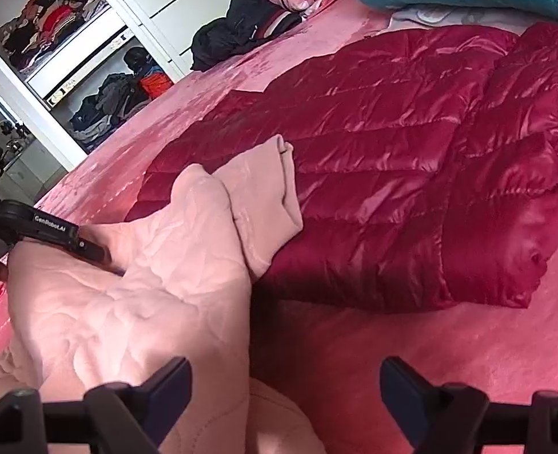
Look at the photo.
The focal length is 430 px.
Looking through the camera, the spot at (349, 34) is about 67.5 cm away.
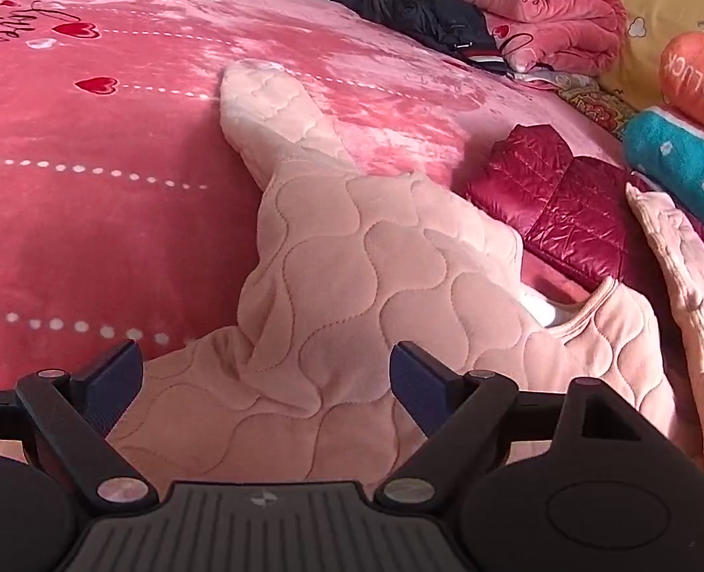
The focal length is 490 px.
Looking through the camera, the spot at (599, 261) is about 47.5 cm away.
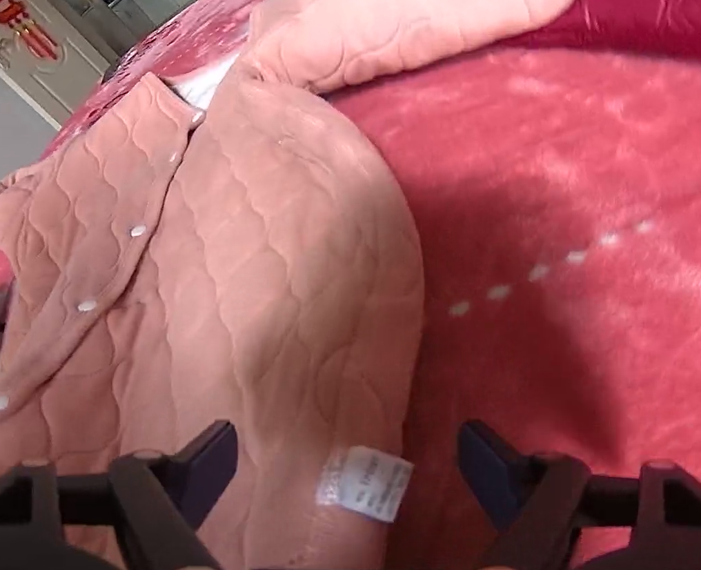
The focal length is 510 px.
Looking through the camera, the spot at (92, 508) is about 7.6 cm away.
